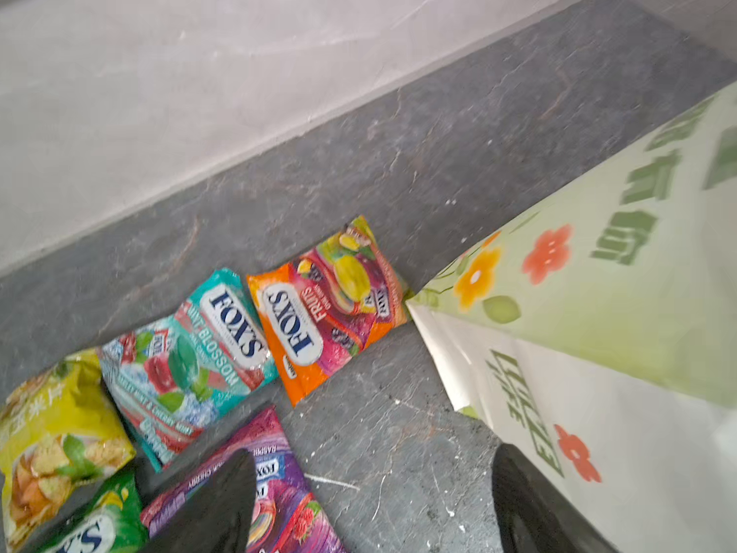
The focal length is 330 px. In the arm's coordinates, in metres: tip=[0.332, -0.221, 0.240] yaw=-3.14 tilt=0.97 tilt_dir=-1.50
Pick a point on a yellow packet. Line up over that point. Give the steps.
Yellow packet: at (60, 445)
Where the gripper would land: (398, 470)
Gap right in the picture: about -0.284 m
Gap up in the picture: about 0.017 m
Picture right, in the arm's axes = (cos(yaw), sin(yaw)) = (cos(-3.14), sin(-3.14)) = (-1.000, -0.002)
Picture up, in the arm's axes = (-sin(yaw), cos(yaw)) = (0.002, -1.000)
Move = gap right * picture right + gap up * picture up = -0.284 * (-1.000, -0.002) + 0.017 * (0.002, -1.000) = (0.284, -0.016) m
Goal = tip + move = (0.332, -0.221) + (0.284, -0.016) = (0.616, -0.237) m
Length of the move = sqrt(0.284^2 + (-0.016)^2) = 0.284 m
Lined up to begin with (within 0.02 m)? 0.284 >= 0.02, so no
